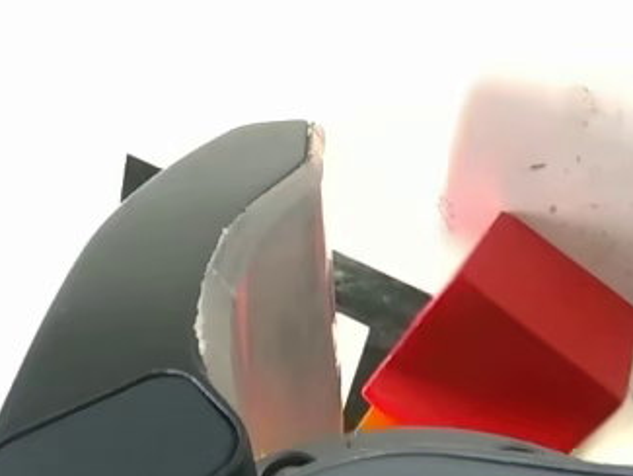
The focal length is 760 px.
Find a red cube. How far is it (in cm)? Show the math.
Pixel: (509, 338)
Opposite edges: (427, 304), (594, 430)
Apparent size = √((594 - 427)² + (430 - 304)²) = 209 px
True size ≈ 4.0 cm
Depth = focal length · true size / apparent size = 760 · 4.0 / 209 = 14.5 cm
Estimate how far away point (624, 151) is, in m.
0.168
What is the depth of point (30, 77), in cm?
24.2
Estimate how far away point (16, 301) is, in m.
0.280
